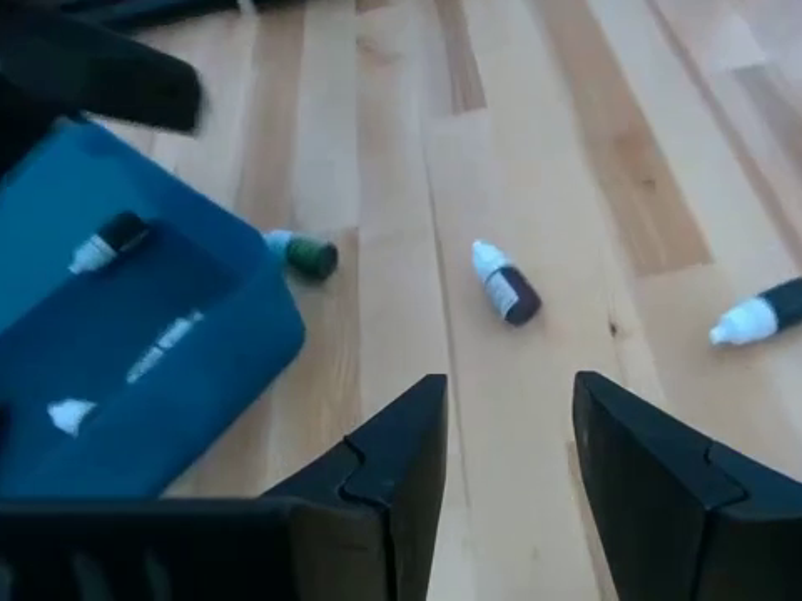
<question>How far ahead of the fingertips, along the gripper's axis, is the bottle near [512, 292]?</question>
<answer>5.4 inches.</answer>
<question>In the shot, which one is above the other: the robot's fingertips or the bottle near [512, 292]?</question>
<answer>The bottle near [512, 292].</answer>
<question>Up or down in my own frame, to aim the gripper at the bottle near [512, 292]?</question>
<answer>Down.</answer>
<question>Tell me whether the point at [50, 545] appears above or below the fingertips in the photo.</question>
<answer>Below.</answer>
